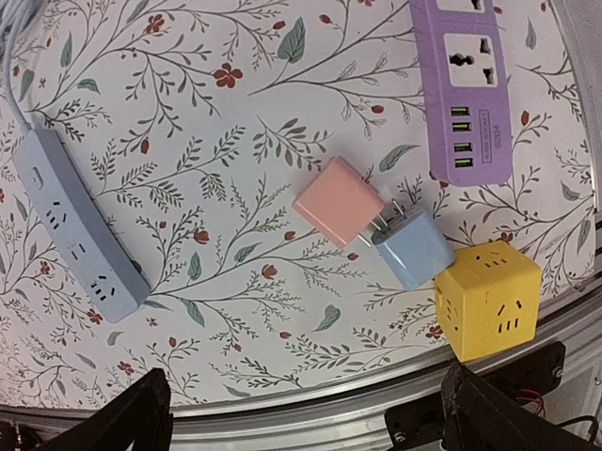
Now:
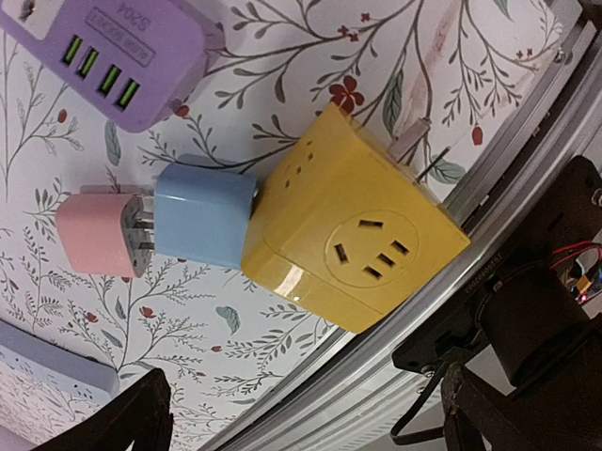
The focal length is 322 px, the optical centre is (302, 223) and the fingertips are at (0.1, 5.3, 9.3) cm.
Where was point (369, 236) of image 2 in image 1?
[514, 309]
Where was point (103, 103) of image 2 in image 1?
[448, 151]
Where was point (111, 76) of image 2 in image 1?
[463, 145]
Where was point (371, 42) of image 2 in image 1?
[529, 226]
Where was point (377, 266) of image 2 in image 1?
[504, 326]
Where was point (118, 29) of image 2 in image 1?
[488, 133]
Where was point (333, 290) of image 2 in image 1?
[482, 326]
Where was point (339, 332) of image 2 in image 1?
[376, 371]
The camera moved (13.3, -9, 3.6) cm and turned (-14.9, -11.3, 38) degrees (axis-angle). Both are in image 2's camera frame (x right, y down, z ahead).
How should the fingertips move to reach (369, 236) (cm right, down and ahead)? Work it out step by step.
Same point in image 1: (514, 309)
Lens distortion: too large to triangulate
Depth ≈ 9.7 cm
Right of the camera = (x - centre x) × depth / focal length = (369 - 302) × 9.7 / 322 = 2.0 cm
Down from the camera = (y - centre y) × depth / focal length = (236 - 223) × 9.7 / 322 = 0.4 cm
From the fingertips = (right, down, depth) - fingertips = (2.0, 0.4, 9.7) - (0.1, 5.3, 9.3) = (1.9, -4.9, 0.4) cm
Would closing now pinch that exact spot? no
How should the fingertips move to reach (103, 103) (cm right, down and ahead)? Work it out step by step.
Same point in image 1: (448, 151)
Lens distortion: too large to triangulate
Depth ≈ 9.8 cm
Right of the camera ≈ -7.4 cm
Down from the camera ≈ -4.5 cm
From the fingertips = (right, down, depth) - fingertips = (-7.4, -4.5, 9.8) - (0.1, 5.3, 9.3) = (-7.5, -9.8, 0.5) cm
Would closing now pinch that exact spot? no
